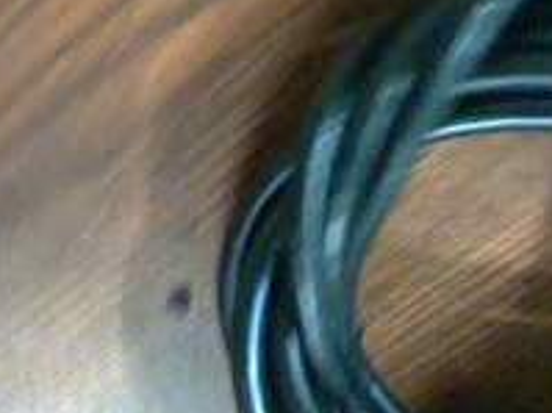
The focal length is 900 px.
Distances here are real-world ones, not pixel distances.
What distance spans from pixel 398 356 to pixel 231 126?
53 millimetres

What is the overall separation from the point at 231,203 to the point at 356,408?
0.130 ft

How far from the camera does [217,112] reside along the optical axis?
15.2 centimetres

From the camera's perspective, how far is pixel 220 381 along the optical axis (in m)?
0.172

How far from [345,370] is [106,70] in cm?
6.3

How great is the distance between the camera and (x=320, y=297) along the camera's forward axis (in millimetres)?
142

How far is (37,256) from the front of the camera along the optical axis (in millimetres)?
161

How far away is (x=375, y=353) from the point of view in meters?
0.170

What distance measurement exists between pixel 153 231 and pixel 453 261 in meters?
0.053

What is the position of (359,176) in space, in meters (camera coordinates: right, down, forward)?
(0.012, -0.005, 0.136)

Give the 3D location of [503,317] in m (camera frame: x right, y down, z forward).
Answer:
(0.040, 0.019, 0.168)

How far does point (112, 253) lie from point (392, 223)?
5.0cm

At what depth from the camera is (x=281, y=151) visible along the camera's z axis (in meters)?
0.152

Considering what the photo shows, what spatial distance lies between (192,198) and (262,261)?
1.9cm

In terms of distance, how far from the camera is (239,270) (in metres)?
0.153

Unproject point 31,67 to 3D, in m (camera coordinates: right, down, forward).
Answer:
(-0.041, -0.023, 0.148)

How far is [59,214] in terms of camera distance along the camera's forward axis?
158 mm

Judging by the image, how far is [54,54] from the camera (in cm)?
14.8
